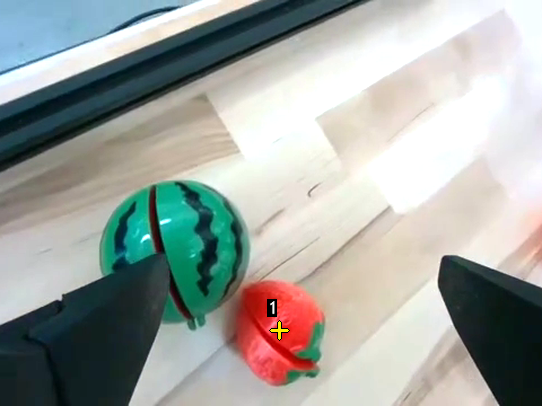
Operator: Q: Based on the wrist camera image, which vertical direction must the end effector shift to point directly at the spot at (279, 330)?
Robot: Down
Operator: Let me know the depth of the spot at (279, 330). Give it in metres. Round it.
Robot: 0.17 metres
